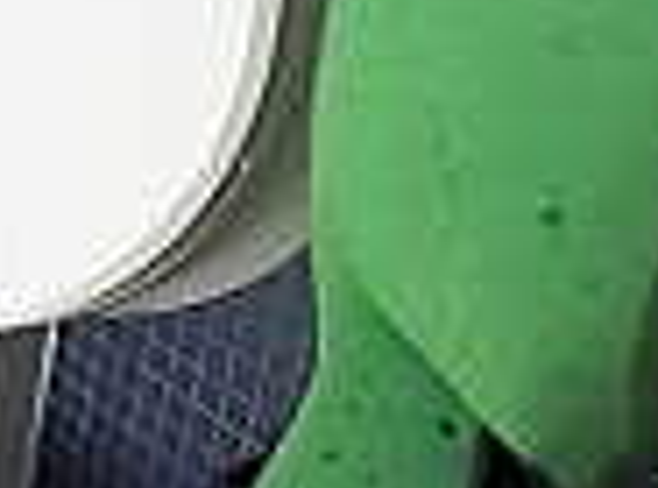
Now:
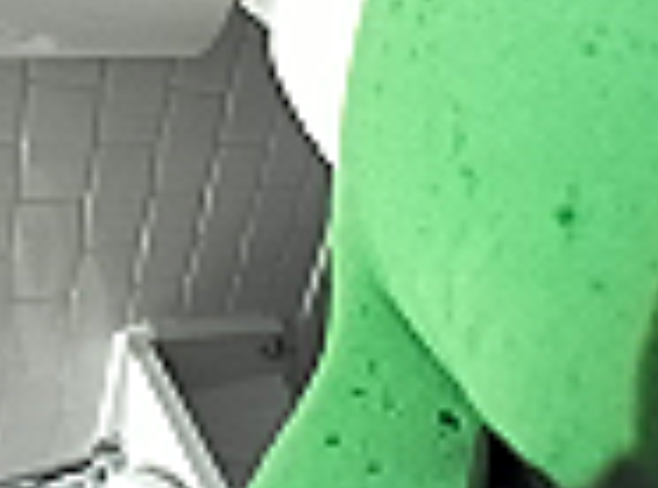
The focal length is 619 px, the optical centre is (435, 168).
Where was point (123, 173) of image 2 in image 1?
out of view
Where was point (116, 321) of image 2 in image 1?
out of view
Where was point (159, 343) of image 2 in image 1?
out of view
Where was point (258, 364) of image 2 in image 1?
out of view
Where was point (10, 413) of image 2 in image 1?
out of view
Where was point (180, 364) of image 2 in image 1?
out of view
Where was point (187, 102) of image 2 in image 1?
out of view
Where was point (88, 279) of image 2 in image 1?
out of view
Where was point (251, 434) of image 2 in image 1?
out of view
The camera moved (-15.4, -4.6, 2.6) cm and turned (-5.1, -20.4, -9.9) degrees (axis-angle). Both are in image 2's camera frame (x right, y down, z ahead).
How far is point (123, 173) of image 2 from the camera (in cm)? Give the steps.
Match in image 1: out of view, so can't triangulate
Estimated depth ≈ 83.0 cm
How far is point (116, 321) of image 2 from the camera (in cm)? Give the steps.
Match in image 1: out of view, so can't triangulate
Estimated depth ≈ 94.0 cm
